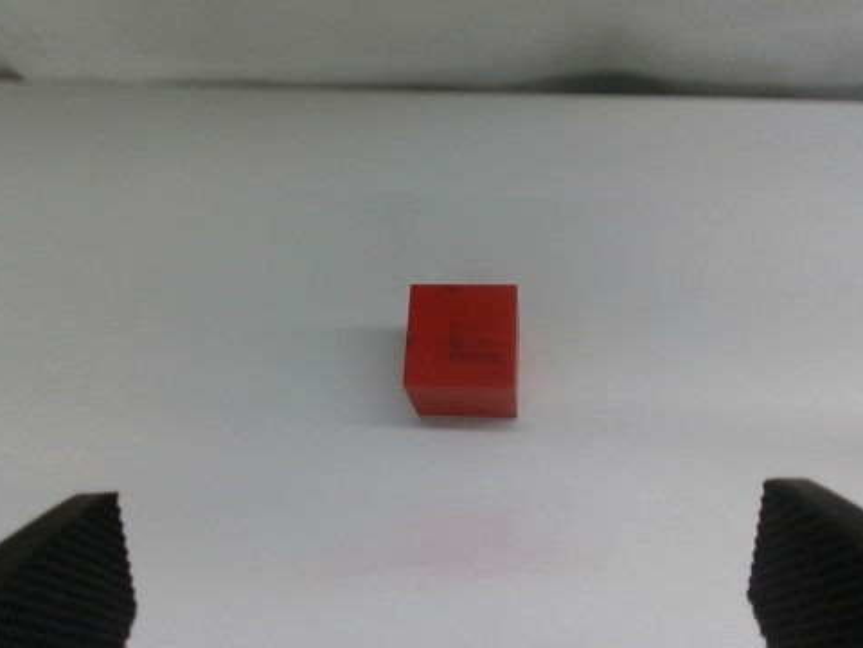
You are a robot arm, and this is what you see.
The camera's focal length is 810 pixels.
### How far are you from the red cube near (x=464, y=351)? Measure from the fingertips.
approx 0.248 meters

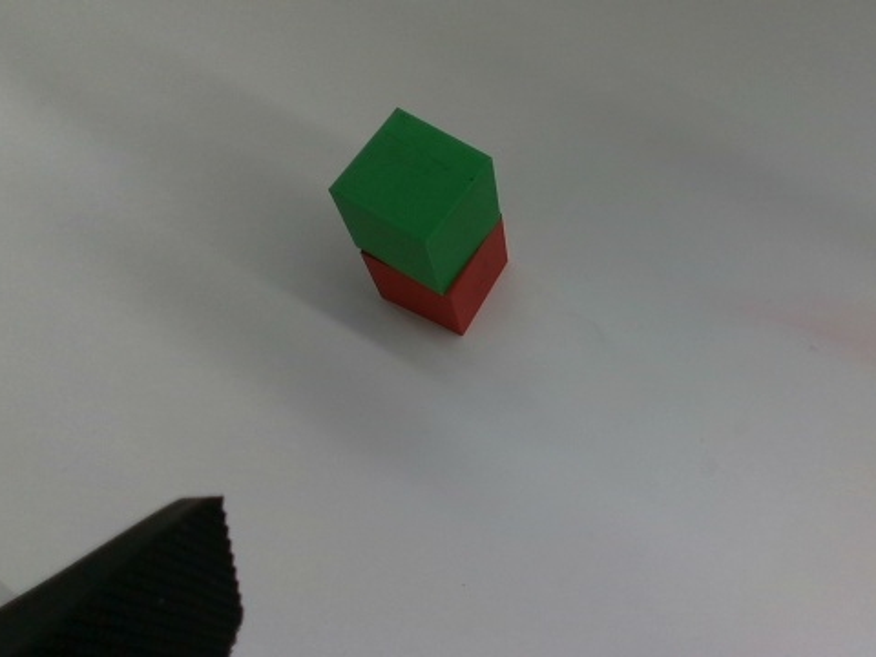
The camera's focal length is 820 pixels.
### How far are you from the green cube near (x=413, y=194)? Measure from the fingertips.
approx 0.245 meters

